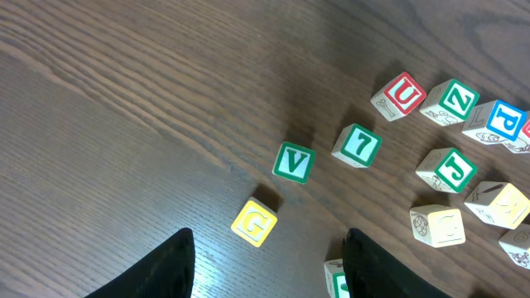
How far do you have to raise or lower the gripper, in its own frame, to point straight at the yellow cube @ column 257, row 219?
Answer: down 8 centimeters
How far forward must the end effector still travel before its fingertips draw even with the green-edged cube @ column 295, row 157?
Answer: 14 centimeters
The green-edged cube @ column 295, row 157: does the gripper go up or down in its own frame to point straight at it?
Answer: down
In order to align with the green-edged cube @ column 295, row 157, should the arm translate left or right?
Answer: right
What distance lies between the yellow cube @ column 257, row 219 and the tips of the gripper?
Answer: 14 centimeters
